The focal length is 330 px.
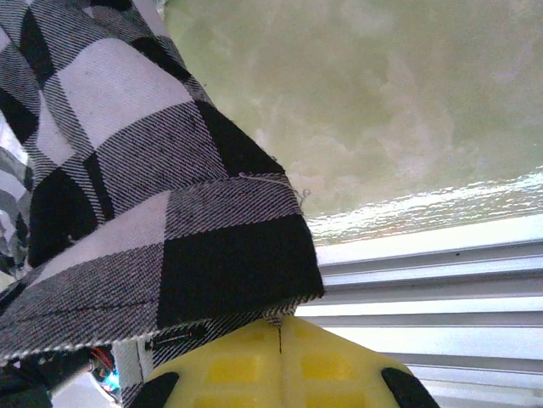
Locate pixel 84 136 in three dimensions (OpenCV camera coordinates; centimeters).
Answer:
(-5.7, -2.1, 9.9)

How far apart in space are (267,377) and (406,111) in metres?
0.14

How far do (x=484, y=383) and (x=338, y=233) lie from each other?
121 mm

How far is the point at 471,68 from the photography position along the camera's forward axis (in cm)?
14.0

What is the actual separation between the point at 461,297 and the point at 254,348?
0.15 meters

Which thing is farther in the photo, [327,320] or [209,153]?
[327,320]

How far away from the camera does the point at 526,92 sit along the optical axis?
0.442 feet

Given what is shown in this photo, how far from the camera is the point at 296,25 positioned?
0.17 meters

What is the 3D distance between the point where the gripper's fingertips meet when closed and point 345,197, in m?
0.11

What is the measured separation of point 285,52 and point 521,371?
0.22m

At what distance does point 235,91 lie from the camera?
19.9 cm

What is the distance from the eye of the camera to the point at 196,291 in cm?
6.9

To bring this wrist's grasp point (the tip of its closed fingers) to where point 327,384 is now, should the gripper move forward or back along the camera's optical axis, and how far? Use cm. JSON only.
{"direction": "back", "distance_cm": 3.5}

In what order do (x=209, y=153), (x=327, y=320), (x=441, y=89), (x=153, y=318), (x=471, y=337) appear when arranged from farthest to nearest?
(x=327, y=320)
(x=471, y=337)
(x=441, y=89)
(x=209, y=153)
(x=153, y=318)

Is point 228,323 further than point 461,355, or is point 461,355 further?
point 461,355

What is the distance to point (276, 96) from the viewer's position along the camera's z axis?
18.7 cm

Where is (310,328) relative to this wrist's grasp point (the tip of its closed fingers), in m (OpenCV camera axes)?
(0.007, -0.006, -0.011)

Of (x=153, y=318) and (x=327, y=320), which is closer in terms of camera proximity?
(x=153, y=318)

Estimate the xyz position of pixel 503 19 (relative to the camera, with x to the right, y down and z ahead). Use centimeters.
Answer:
(9.1, -7.3, 13.0)

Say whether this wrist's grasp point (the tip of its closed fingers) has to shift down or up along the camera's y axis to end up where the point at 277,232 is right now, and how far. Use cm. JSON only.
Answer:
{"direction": "up", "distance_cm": 3.0}

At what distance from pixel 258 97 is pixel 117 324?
154 millimetres

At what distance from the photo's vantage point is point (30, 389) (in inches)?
13.85

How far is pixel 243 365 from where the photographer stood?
70 mm

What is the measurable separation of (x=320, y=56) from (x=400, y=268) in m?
0.12

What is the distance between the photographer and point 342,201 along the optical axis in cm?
19.2

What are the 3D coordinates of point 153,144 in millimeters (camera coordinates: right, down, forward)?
(-33, -17, 91)

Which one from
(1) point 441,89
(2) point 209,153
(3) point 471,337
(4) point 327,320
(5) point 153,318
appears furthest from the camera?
(4) point 327,320
